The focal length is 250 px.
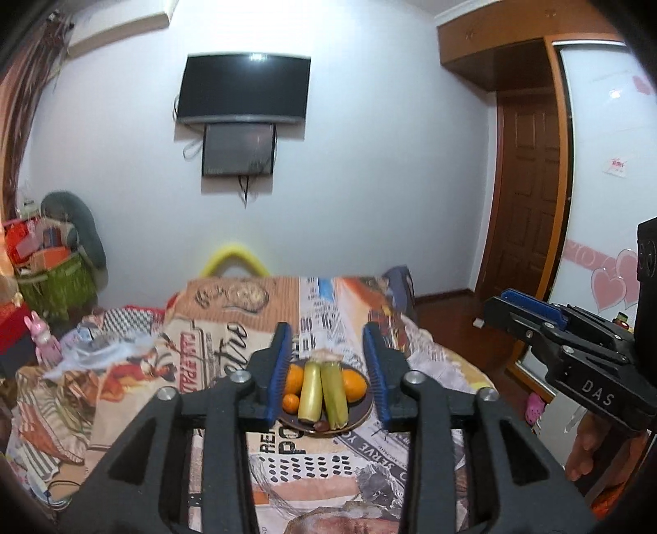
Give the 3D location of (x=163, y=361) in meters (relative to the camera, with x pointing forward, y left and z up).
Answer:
(0.402, 0.334, -0.195)

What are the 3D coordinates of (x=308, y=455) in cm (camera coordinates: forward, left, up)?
(30.2, 3.1, -28.8)

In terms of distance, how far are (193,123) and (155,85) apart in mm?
402

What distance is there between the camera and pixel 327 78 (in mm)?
1257

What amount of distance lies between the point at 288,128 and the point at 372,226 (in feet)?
2.737

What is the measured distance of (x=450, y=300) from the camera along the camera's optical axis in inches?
87.04

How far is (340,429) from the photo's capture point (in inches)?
13.37

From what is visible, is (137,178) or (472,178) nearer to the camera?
(137,178)

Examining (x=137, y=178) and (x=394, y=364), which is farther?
(x=137, y=178)

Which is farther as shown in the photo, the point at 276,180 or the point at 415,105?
the point at 415,105

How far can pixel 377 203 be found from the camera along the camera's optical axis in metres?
1.638

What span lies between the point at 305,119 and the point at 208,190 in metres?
0.677

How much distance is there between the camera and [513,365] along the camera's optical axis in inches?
44.78

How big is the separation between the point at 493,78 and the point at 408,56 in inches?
30.26

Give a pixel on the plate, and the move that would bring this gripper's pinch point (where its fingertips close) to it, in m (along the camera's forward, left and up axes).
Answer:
(361, 415), offset (0.239, -0.054, -0.219)

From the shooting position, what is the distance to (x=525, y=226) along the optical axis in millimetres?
1607

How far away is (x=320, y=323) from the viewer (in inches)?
25.76

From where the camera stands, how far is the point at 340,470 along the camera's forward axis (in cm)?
27.3
